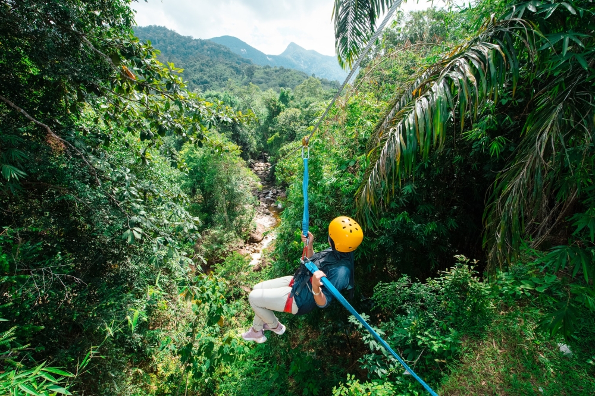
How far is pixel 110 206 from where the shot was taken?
359 centimetres

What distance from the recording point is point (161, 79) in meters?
3.41

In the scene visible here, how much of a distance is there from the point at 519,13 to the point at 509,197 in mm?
1466

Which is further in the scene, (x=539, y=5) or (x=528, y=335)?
(x=528, y=335)

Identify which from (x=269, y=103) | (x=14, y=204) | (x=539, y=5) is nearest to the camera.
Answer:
(x=539, y=5)

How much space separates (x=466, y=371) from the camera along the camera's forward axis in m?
2.58

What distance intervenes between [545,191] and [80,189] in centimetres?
560

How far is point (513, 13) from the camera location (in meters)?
2.00

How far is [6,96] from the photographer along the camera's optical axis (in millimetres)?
3121

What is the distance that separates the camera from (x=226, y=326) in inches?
239

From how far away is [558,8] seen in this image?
6.37ft

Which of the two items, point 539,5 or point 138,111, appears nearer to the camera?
point 539,5

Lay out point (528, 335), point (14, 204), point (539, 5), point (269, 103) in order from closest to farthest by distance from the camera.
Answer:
point (539, 5) → point (528, 335) → point (14, 204) → point (269, 103)

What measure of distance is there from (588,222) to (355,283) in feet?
10.8

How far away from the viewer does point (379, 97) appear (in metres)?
5.64

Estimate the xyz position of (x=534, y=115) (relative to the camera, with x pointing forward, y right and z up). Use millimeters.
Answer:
(2258, 2145, 753)

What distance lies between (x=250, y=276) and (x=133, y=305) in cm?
453

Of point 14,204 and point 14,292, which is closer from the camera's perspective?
point 14,292

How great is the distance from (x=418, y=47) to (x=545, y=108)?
5.73m

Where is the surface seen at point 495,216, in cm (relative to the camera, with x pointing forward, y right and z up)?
(239, 191, -17)

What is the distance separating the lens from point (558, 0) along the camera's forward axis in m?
1.91

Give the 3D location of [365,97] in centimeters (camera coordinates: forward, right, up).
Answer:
(489, 134, 198)

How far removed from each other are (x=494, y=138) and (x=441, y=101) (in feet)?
5.36
